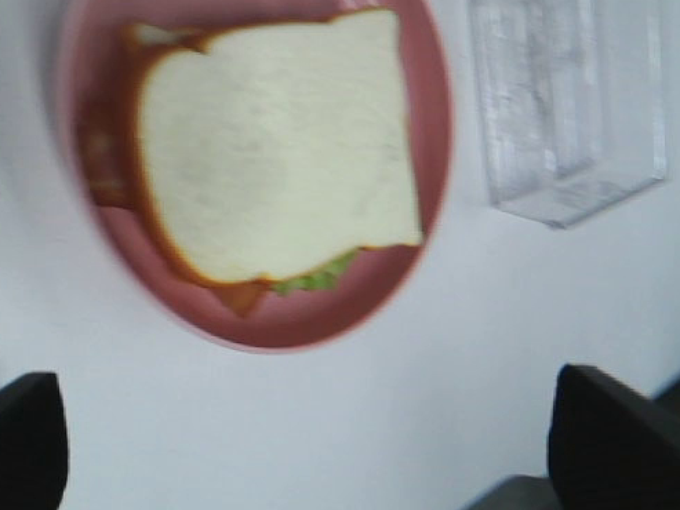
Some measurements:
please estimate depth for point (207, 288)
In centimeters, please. 31.0 cm
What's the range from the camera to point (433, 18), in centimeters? 34.5 cm
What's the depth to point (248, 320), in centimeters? 32.1 cm
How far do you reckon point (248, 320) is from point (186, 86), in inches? 4.7 in
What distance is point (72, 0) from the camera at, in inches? 10.3 in
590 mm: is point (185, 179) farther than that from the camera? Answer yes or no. no
